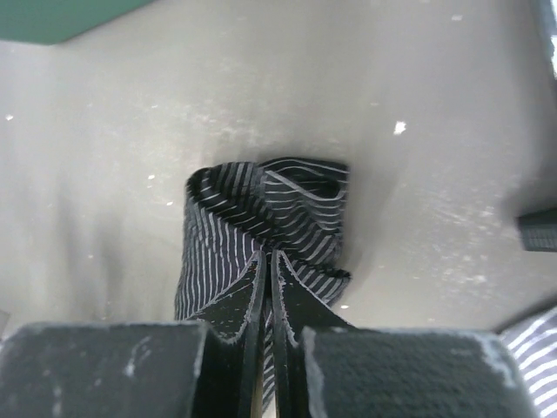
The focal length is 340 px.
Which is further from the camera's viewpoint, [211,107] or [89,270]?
[89,270]

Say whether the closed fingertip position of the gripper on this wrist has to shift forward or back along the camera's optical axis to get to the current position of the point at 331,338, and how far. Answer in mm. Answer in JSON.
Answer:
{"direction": "back", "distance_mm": 116}

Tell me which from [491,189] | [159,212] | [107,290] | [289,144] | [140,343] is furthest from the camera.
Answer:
[107,290]

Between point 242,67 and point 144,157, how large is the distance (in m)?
0.089

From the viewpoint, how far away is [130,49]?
20.6 cm

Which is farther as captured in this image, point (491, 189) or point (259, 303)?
point (491, 189)

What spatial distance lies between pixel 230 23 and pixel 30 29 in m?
0.114

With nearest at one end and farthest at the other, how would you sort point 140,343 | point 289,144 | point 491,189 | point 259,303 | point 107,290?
point 140,343 → point 259,303 → point 491,189 → point 289,144 → point 107,290

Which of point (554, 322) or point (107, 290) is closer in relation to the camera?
point (554, 322)

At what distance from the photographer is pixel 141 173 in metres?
0.228

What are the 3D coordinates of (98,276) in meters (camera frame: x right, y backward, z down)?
(-0.142, -0.268, 0.051)

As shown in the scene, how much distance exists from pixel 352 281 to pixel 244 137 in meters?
0.105

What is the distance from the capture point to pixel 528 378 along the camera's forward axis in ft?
0.573

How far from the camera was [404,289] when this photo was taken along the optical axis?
0.625 ft

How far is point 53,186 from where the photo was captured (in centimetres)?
25.8

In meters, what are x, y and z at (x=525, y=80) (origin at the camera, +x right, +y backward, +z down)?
(0.108, -0.148, -0.058)

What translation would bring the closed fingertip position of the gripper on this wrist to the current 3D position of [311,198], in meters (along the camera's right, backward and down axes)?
(0.021, -0.027, -0.027)

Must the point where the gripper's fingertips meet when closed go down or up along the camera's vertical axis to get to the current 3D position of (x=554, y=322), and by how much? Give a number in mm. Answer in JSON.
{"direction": "down", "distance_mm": 34}

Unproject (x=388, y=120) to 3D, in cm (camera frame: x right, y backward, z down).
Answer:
(5.5, -17.0, -4.6)

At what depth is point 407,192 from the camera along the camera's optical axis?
0.176 m

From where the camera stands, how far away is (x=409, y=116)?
0.547 ft

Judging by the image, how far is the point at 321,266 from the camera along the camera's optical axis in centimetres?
18.5

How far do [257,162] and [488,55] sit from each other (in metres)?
0.124

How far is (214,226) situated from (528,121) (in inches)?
6.13

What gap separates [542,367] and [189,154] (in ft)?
0.739

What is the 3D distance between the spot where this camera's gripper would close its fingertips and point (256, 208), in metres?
0.042

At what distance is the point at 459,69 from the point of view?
0.155 m
